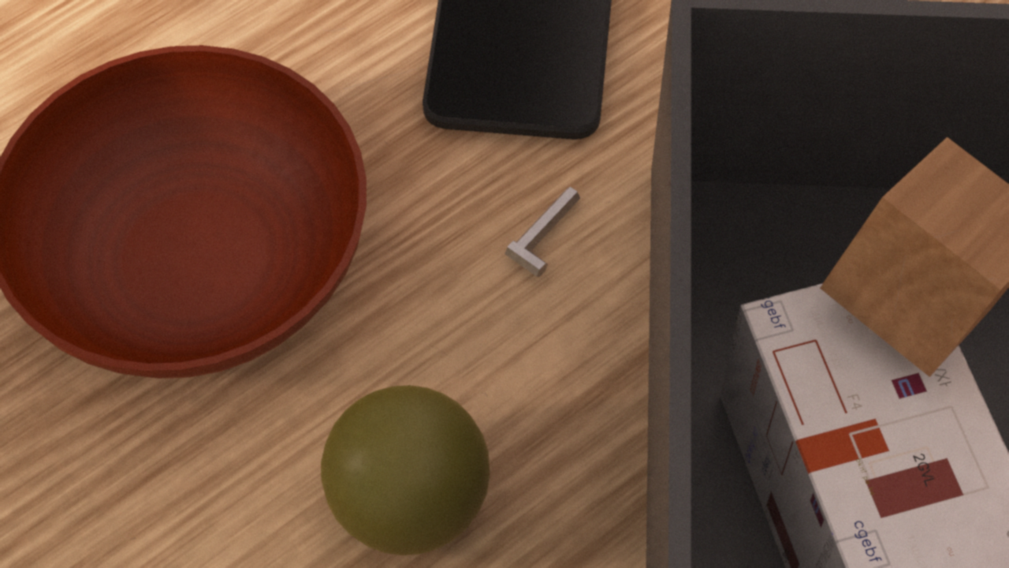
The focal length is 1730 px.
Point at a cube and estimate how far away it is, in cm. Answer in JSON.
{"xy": [928, 257], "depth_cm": 56.7}
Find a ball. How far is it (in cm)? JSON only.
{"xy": [405, 469], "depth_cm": 61.0}
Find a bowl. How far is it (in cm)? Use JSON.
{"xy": [179, 211], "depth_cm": 72.9}
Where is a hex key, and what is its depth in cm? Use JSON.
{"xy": [539, 232], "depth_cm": 72.0}
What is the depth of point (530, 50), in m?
0.76
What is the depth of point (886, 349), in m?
0.61
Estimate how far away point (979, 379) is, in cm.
68.8
